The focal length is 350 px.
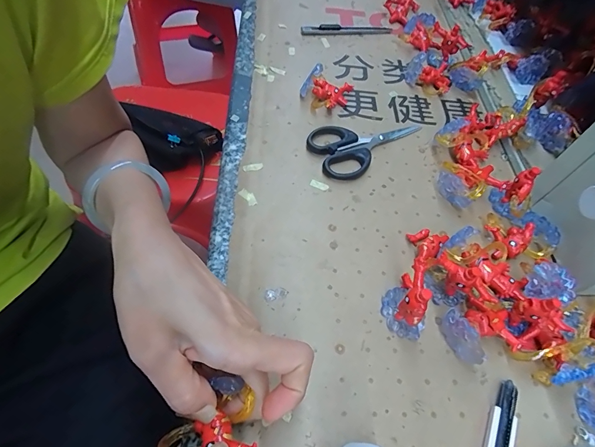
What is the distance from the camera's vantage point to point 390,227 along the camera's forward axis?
0.304m

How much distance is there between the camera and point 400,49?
0.466 metres

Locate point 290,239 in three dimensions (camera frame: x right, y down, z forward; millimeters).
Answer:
(-6, 13, 289)

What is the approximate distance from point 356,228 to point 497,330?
0.419ft

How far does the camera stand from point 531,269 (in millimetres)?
265

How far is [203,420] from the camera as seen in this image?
7.45 inches

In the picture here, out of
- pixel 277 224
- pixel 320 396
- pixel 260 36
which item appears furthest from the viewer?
pixel 260 36

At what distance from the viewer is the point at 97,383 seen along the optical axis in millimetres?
350

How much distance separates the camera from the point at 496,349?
25.6 cm

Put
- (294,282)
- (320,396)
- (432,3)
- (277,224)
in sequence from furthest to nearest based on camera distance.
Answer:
(432,3) > (277,224) > (294,282) > (320,396)

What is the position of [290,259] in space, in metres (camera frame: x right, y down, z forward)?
(-0.006, 0.029, 0.279)

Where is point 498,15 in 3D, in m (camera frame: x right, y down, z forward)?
(0.273, -0.282, 0.471)

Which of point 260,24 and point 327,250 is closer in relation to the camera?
point 327,250

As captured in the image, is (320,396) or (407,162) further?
(407,162)

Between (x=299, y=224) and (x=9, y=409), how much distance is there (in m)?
0.311

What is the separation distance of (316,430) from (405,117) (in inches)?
12.58

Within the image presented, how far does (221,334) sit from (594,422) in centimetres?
25.2

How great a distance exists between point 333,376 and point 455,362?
0.091 m

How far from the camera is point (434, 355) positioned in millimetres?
250

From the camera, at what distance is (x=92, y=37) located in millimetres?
239

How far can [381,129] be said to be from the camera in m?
0.373

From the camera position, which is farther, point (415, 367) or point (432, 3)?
point (432, 3)

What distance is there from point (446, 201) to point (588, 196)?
0.345ft
